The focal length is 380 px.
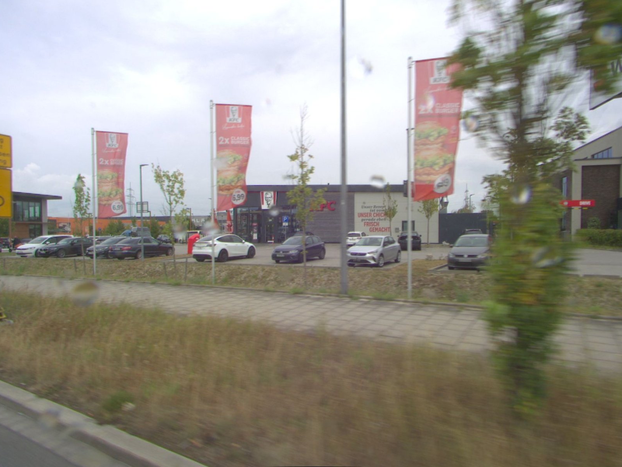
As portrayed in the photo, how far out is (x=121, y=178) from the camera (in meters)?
19.0

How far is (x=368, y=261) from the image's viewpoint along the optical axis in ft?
58.1

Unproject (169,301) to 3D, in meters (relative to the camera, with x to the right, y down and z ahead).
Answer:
(-3.18, 1.45, 8.55)

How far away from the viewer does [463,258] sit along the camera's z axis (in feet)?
49.6

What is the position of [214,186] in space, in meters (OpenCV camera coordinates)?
(-3.71, -1.74, 14.73)

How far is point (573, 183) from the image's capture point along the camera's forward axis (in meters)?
33.3

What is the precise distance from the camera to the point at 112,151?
61.0 feet

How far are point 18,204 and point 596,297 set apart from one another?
49.5 ft

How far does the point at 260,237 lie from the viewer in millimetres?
43980

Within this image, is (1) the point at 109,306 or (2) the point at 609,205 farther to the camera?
(2) the point at 609,205

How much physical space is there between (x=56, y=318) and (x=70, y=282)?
670 cm

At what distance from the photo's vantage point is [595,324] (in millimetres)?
5695

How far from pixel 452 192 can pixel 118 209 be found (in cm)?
1570

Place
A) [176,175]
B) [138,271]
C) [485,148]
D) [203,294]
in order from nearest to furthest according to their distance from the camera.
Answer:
[485,148] < [203,294] < [176,175] < [138,271]

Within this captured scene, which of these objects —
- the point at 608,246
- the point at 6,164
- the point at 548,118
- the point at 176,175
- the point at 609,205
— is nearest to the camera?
the point at 548,118

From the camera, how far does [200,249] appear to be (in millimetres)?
22312

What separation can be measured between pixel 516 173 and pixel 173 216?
15782 mm

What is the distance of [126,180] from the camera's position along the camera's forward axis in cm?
1917

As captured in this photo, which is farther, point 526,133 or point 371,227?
point 371,227

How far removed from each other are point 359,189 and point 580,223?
65.6 feet

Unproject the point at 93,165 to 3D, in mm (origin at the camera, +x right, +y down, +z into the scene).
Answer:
(-10275, -3091, 18149)

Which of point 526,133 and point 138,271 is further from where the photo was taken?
point 138,271

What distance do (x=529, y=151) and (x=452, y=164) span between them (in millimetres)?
9049
